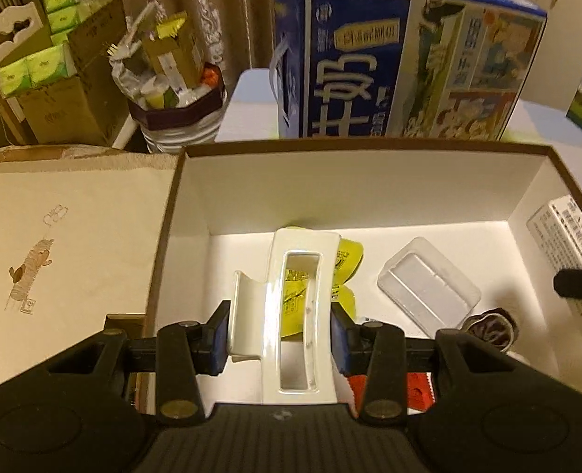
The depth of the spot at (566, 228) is 0.171 m.
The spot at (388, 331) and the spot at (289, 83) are 0.261 m apart.
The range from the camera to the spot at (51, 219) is 0.734 m.
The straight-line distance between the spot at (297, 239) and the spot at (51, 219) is 0.843 m.
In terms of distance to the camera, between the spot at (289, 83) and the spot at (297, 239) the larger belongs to the spot at (289, 83).
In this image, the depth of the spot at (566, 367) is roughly 0.239 m.
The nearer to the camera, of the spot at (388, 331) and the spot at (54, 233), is the spot at (388, 331).
